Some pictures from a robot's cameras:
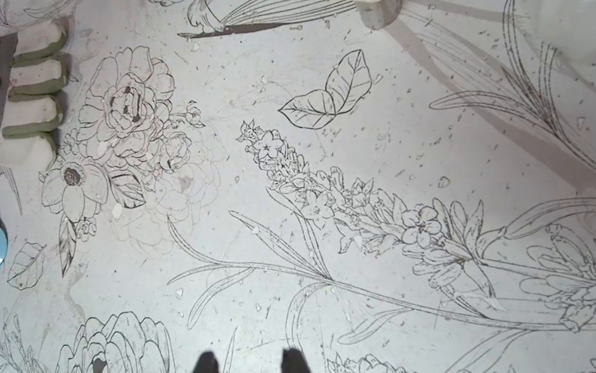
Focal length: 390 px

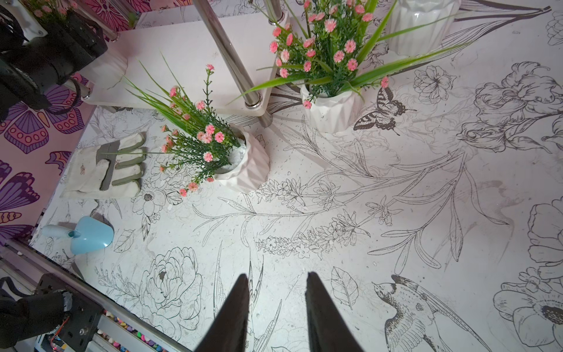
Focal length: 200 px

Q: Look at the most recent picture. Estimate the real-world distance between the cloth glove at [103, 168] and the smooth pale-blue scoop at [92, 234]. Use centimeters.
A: 14.9 centimetres
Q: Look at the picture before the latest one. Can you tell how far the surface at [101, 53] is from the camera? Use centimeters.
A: 34.7 centimetres
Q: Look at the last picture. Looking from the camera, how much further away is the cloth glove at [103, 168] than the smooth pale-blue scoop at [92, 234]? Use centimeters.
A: 6.5 centimetres
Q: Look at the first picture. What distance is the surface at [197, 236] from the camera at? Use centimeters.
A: 29.0 centimetres
